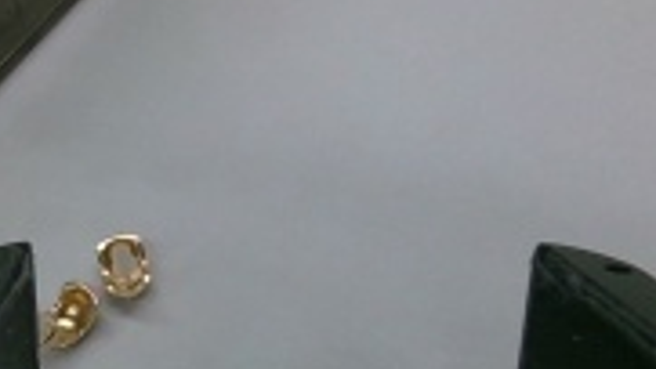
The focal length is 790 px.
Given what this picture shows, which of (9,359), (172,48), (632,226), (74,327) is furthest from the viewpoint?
(172,48)

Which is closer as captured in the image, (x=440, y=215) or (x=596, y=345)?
(x=596, y=345)

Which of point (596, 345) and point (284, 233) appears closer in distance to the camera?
point (596, 345)

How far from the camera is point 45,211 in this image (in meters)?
0.165

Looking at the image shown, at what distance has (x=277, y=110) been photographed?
0.608 feet

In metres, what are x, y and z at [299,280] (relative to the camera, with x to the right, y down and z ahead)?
(-0.006, 0.019, 0.153)

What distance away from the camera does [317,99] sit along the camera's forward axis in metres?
0.187

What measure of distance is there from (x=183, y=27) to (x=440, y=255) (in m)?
0.095

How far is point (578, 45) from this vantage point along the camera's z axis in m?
0.199

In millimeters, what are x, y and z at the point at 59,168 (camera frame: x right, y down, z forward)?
(-61, -4, 173)

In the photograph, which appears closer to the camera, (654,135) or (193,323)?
(193,323)

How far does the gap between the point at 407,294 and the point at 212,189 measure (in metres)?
0.048

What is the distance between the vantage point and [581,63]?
0.639ft

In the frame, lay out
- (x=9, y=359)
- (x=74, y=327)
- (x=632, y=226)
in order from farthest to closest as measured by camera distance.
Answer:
(x=632, y=226), (x=74, y=327), (x=9, y=359)

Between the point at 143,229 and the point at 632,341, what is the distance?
10.6 centimetres

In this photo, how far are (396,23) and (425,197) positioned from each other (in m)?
0.058

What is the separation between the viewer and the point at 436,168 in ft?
0.567

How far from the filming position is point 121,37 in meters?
0.204

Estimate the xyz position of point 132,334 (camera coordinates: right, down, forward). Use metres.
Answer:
(-0.037, 0.028, 0.144)

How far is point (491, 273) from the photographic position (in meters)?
0.155

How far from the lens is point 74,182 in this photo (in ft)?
0.558

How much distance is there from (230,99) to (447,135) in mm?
51

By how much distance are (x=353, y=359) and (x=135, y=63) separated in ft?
0.324
